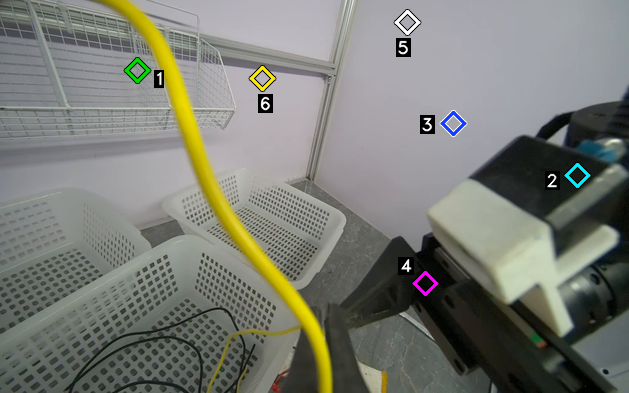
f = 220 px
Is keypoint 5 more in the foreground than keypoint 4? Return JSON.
{"estimate": false}
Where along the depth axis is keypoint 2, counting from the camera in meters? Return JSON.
{"estimate_m": 0.06}
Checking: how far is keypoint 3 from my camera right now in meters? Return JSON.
{"estimate_m": 0.58}
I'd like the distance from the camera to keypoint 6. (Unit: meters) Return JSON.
{"estimate_m": 0.60}
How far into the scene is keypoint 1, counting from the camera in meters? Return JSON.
{"estimate_m": 0.41}
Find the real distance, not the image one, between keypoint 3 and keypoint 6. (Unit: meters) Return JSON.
{"estimate_m": 0.52}
